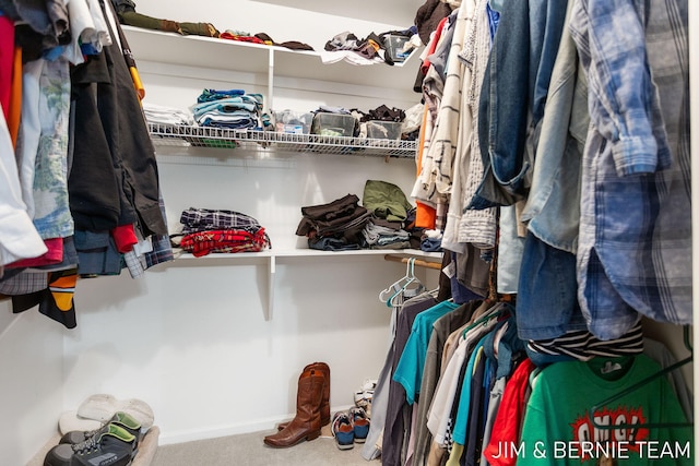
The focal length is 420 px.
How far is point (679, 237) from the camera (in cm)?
62.0
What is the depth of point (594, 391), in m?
0.861
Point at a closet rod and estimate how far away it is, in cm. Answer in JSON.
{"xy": [415, 262], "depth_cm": 147.3}
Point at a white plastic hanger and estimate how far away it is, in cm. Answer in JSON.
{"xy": [402, 287], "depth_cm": 163.7}
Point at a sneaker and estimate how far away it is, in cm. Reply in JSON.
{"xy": [114, 420], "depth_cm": 147.4}
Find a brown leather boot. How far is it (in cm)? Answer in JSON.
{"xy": [303, 413], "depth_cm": 166.9}
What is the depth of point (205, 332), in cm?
170.3
